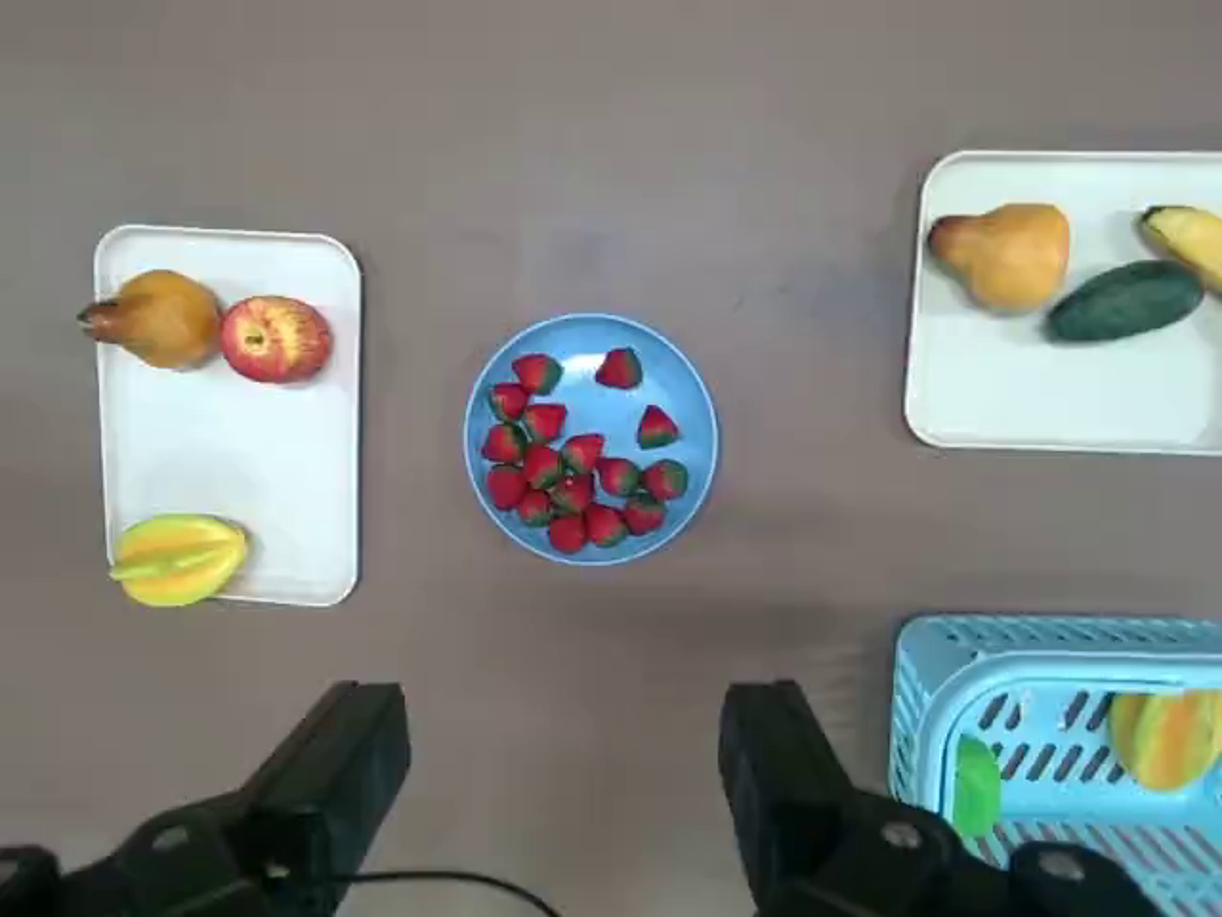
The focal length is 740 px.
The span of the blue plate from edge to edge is 20.0 cm.
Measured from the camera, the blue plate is 57.3 cm away.
